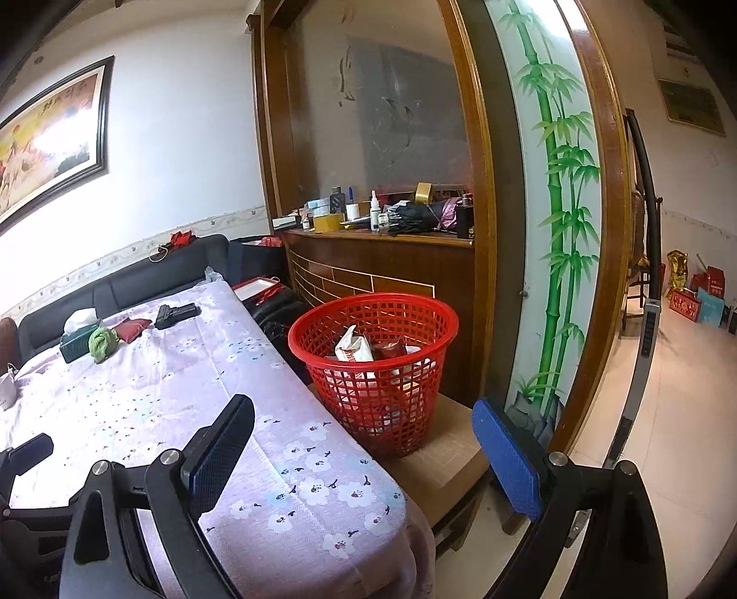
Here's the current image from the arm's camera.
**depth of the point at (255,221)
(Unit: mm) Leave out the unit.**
1799

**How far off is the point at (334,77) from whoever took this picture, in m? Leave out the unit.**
0.833

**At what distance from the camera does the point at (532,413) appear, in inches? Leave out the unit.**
25.5

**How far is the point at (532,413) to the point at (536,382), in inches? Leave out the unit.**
4.1

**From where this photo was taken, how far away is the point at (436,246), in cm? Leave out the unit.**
57.9

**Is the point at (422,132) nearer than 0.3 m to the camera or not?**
nope

